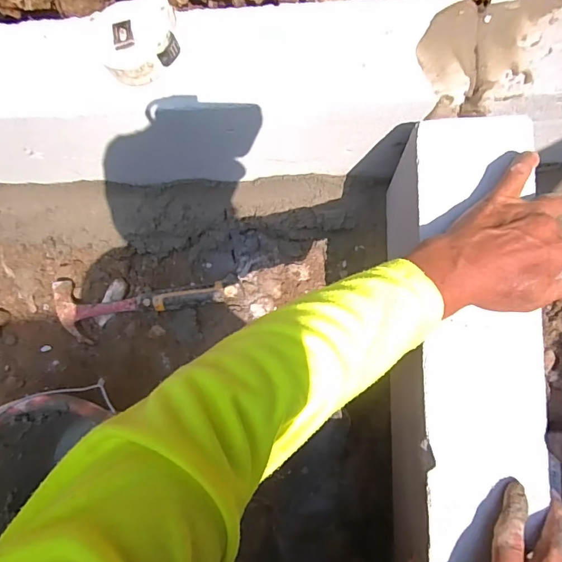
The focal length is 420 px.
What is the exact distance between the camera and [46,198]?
61.5cm

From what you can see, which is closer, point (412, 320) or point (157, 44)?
point (412, 320)

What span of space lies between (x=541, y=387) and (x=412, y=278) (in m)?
0.162

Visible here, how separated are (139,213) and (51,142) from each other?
0.152 m

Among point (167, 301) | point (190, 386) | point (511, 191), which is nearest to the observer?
point (190, 386)

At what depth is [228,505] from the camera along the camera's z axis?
194 mm

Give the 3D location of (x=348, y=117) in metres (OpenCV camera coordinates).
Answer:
(0.071, -0.171, 0.450)

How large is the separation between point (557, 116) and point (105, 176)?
0.528 metres

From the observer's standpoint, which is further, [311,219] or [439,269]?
[311,219]

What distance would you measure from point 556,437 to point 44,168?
747mm

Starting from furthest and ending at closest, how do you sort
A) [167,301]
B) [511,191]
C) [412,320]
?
[167,301] → [511,191] → [412,320]

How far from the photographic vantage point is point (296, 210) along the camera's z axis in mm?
593

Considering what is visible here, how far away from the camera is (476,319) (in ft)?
1.180

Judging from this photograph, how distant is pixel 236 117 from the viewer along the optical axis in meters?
0.418

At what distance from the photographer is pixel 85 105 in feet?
1.367

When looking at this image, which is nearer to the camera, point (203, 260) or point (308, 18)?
point (308, 18)

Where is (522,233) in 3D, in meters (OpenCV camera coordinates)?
(0.187, -0.036, 0.323)

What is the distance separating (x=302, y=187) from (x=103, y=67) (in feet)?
0.875

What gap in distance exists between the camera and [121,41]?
38.3 cm

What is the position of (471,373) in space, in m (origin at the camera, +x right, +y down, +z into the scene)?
(0.166, 0.082, 0.360)

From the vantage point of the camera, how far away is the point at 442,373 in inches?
14.16

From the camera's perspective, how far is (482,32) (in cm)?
38.5

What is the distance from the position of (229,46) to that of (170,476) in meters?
0.395
